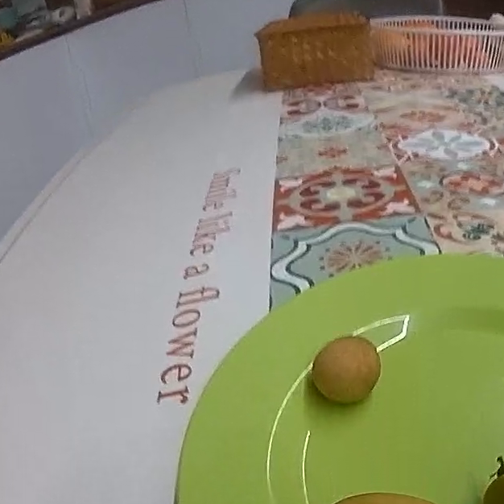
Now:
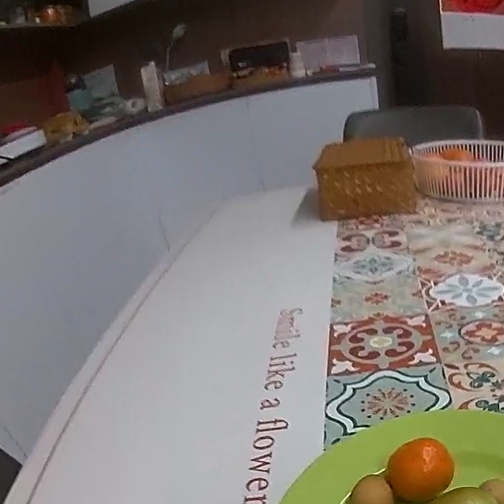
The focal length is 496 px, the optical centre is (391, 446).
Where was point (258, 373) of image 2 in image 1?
[183, 241]
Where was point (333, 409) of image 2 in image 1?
[282, 269]
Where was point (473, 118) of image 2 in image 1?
[433, 2]
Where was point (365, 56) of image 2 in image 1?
out of view
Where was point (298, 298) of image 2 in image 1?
[235, 160]
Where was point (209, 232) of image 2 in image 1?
[136, 116]
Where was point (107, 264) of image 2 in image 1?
[32, 177]
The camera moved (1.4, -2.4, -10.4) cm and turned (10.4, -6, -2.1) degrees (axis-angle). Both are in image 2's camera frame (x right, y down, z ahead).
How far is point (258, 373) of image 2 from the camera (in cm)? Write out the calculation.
Match in image 1: (183, 241)
Lens distortion: too large to triangulate
Estimated depth ≈ 43.9 cm
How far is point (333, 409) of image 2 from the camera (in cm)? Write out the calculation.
Match in image 1: (282, 269)
Lens distortion: too large to triangulate
Estimated depth ≈ 39.2 cm
